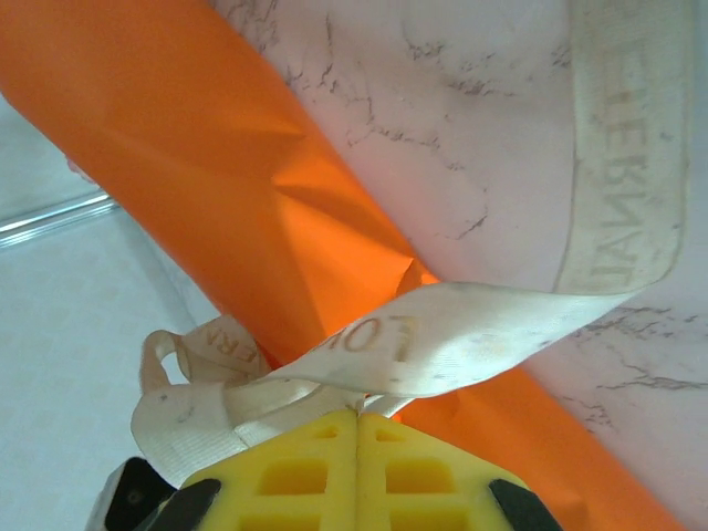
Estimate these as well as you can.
Input: closer one? the spot at (x=416, y=131) / the spot at (x=40, y=393)
Tell me briefly.
Output: the spot at (x=416, y=131)
Input: closer one? the spot at (x=572, y=93) / the spot at (x=449, y=54)
Tell me briefly.
Output: the spot at (x=572, y=93)
Input: closer one? the spot at (x=28, y=125) / the spot at (x=204, y=271)
Tell me briefly.
Output: the spot at (x=204, y=271)
Input: Checking: how far is the spot at (x=311, y=301) from my camera right now? Roughly is fine. Answer in a sentence.
Output: It's 14 cm away.
Input: The spot at (x=28, y=125) and the spot at (x=449, y=54): distance? Roughly is fine. Tell me briefly.
Output: Around 58 cm.
